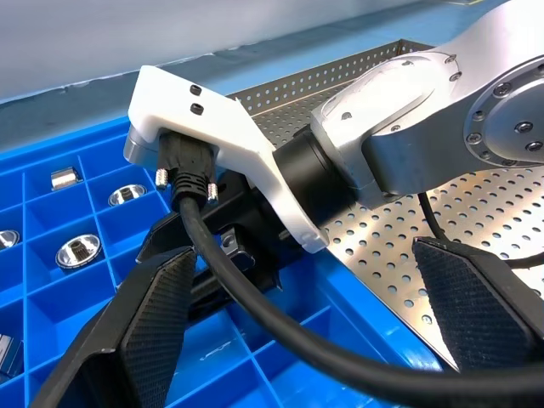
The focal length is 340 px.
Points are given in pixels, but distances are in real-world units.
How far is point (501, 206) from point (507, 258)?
66 millimetres

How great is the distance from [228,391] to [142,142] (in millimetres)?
135

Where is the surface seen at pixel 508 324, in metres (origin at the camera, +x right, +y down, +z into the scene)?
(0.046, 0.023, 0.064)

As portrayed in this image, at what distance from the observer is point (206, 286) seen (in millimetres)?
152

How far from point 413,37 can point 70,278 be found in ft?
2.46

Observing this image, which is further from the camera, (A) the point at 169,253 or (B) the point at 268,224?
(B) the point at 268,224

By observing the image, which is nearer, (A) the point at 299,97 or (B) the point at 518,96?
(B) the point at 518,96

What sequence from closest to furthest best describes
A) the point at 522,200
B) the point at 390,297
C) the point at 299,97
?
the point at 390,297 → the point at 522,200 → the point at 299,97

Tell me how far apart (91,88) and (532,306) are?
2.012ft

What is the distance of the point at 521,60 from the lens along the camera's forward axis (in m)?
0.11

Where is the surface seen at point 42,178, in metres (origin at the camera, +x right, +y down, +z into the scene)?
(-0.199, -0.024, 0.286)

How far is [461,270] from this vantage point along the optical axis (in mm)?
81

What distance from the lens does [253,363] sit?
167 millimetres

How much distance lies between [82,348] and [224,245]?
0.288 ft

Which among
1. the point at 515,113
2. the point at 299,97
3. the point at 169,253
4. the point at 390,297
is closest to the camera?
the point at 169,253

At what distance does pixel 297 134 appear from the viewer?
0.16 meters

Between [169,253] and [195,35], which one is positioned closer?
[169,253]

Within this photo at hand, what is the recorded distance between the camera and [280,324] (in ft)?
0.23

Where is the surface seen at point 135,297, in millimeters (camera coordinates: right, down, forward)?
(-29, 20, 72)

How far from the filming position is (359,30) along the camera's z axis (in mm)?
729

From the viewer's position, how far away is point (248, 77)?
22.77 inches

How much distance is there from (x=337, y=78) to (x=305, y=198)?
18.09 inches

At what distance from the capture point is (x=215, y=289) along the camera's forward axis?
151mm
